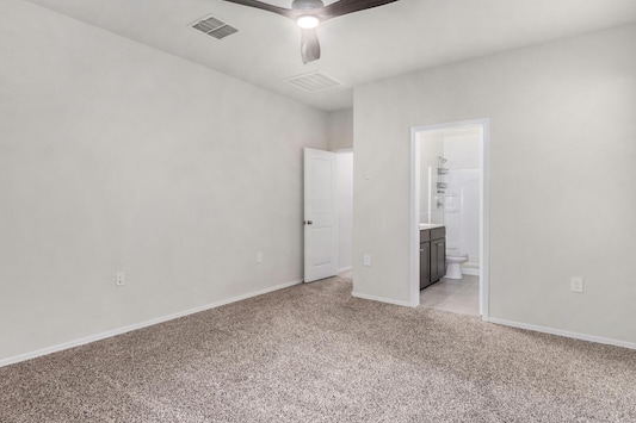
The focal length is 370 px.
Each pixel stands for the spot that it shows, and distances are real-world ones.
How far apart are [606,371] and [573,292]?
78cm

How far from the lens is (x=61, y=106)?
287 centimetres

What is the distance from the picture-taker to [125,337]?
3.14m

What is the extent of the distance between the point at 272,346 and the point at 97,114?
2.42m

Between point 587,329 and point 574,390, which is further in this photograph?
point 587,329

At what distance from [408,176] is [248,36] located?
217 cm

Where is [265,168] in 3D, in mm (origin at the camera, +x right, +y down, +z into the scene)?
(-669, -553, 4685)

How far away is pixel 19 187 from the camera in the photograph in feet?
8.74

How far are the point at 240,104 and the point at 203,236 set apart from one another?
1.63 m

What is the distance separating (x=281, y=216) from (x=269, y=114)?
52.8 inches

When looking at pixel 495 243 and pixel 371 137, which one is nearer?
pixel 495 243

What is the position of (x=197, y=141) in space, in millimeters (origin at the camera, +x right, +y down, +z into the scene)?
(-1277, -750, 3884)

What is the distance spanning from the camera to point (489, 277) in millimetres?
3528

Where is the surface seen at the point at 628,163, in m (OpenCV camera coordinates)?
(2.49, -0.38, 2.90)

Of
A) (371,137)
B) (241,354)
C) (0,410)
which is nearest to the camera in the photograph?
(0,410)

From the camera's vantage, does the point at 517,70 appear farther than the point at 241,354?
Yes

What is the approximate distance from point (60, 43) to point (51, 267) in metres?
1.74

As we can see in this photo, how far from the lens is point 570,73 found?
3102 millimetres

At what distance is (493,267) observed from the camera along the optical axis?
11.5 feet

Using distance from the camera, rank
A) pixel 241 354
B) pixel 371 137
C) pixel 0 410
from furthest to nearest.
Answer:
pixel 371 137
pixel 241 354
pixel 0 410

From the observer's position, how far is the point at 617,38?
2.92 metres

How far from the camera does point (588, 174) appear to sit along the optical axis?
120 inches

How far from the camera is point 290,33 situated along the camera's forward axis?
3108 millimetres
